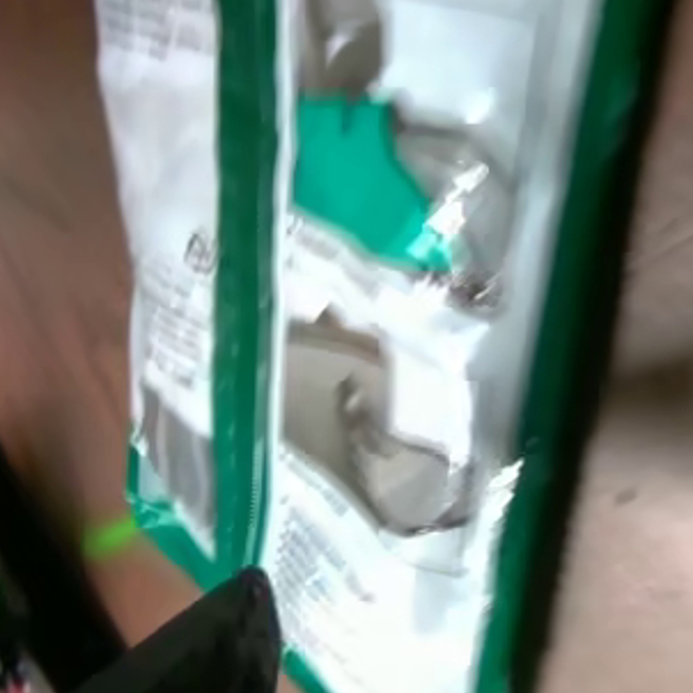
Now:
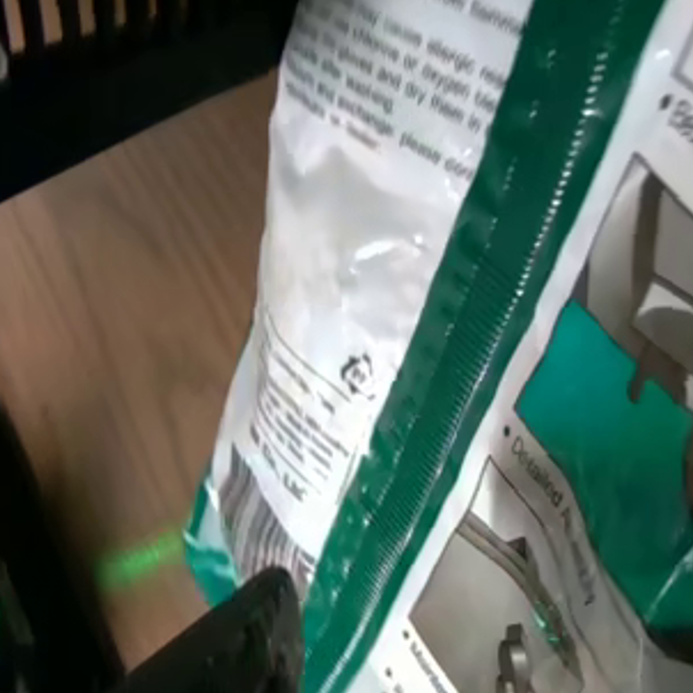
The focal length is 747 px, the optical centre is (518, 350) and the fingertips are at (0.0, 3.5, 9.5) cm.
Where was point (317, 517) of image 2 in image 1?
[201, 397]
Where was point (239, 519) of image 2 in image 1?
[159, 449]
